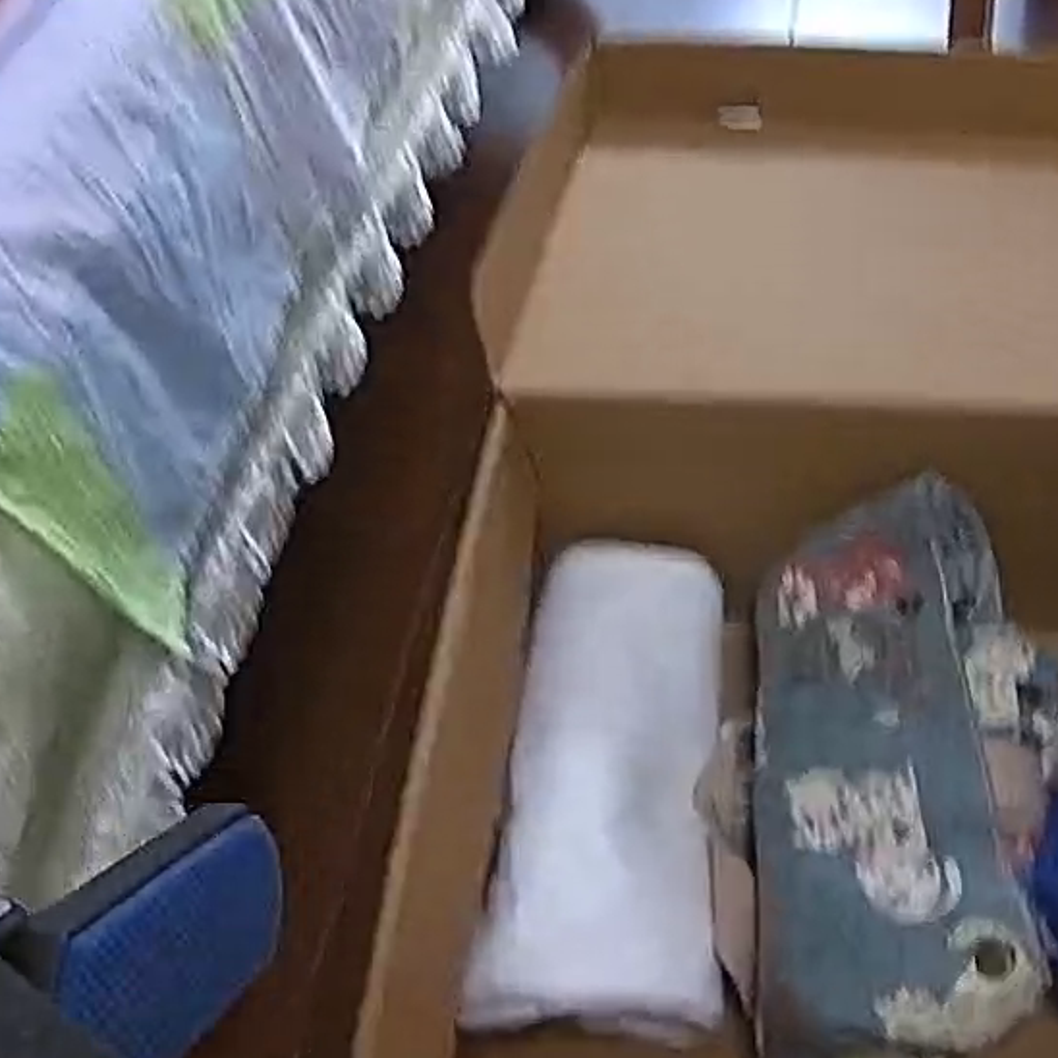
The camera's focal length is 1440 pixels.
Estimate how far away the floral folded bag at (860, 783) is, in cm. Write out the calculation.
Physical size: about 7.8 cm
Edge pixels: (747, 790), (990, 777)
Size in pixels = sqrt((990 - 747)^2 + (790 - 777)^2) = 243 px
Distance from the camera = focal length * physical size / size in pixels = 1440 * 7.8 / 243 = 46.2 cm
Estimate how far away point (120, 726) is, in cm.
47.2
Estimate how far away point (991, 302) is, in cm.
53.1
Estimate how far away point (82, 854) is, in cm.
44.9
